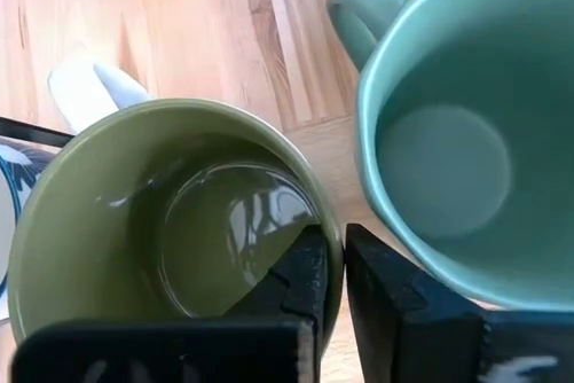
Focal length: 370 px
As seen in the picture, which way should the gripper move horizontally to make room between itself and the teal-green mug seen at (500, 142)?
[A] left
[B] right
[A]
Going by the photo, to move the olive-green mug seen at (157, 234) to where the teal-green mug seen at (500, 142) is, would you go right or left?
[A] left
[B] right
[B]
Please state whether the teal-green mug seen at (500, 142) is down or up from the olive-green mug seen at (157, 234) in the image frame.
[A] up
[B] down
[A]
